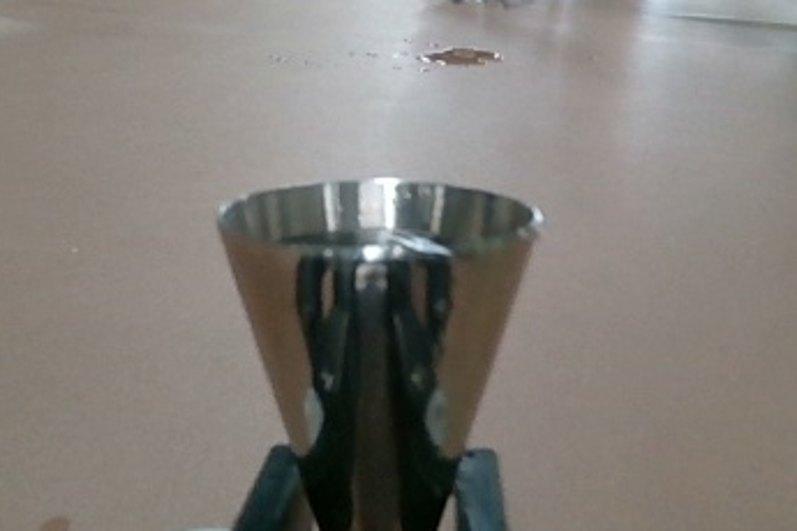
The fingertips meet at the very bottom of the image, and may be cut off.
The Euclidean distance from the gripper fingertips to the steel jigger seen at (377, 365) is 6.5 cm.
